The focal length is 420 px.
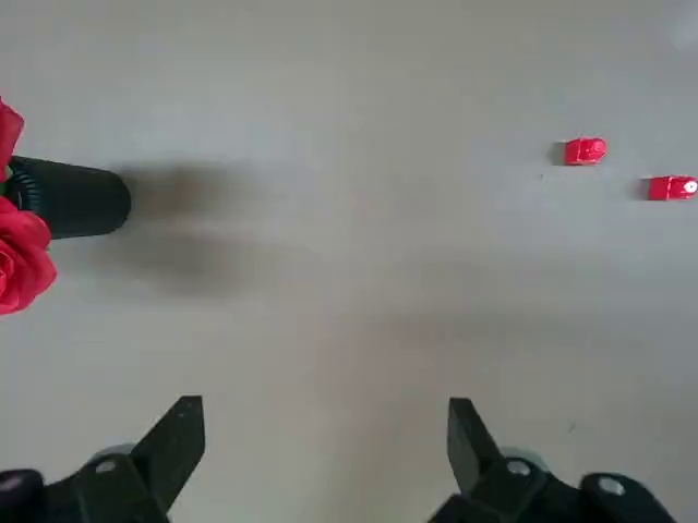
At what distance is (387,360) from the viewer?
650 millimetres

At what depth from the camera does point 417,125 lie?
610 millimetres

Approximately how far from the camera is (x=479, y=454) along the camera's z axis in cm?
10.6

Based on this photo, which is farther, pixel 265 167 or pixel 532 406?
pixel 532 406

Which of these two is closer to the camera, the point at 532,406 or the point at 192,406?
the point at 192,406

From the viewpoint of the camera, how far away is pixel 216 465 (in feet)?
2.20

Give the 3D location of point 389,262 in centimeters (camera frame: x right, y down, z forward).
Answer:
(5.8, -0.8, 63.3)

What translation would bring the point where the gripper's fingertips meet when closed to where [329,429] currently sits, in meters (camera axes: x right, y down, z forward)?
(-0.025, 0.204, 0.507)

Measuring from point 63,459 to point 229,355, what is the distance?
32.1 centimetres

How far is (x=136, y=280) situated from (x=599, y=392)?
733 mm

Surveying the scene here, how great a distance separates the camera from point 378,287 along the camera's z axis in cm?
63.7

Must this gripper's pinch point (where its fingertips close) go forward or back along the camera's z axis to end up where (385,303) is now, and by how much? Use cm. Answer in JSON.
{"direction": "forward", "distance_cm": 48.4}

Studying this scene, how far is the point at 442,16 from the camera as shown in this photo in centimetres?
59.2

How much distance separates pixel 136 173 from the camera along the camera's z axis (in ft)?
2.03

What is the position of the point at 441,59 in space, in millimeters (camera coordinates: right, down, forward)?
(128, -297, 599)

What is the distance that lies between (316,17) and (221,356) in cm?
51.6

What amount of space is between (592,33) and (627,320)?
1.394ft

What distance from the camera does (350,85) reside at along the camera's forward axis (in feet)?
1.98

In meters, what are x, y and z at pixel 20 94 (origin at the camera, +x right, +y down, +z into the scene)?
(-0.477, -0.250, 0.605)

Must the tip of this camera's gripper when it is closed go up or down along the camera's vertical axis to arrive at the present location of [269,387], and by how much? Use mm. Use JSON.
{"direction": "down", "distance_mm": 135}

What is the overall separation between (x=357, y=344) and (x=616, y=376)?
40.7 cm

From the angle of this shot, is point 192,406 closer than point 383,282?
Yes

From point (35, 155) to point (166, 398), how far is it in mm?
411

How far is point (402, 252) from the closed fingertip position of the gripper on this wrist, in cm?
48.8

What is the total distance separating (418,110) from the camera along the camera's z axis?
607 millimetres
